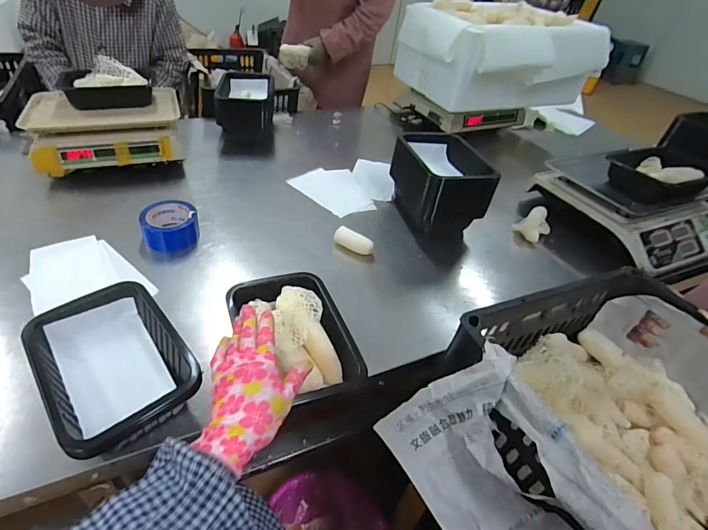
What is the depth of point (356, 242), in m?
0.778
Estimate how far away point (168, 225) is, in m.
0.744
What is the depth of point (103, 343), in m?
0.477
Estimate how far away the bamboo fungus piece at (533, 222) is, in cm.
91.7
